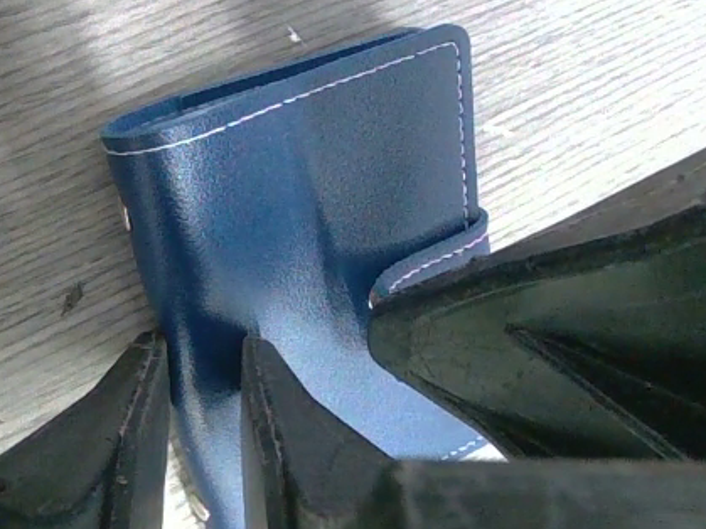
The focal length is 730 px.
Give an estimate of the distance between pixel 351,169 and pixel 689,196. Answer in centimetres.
about 6.8 centimetres

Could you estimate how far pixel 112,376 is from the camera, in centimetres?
about 11.3 centimetres

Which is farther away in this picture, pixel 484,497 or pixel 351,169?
pixel 351,169

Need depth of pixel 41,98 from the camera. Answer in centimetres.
about 12.0 centimetres

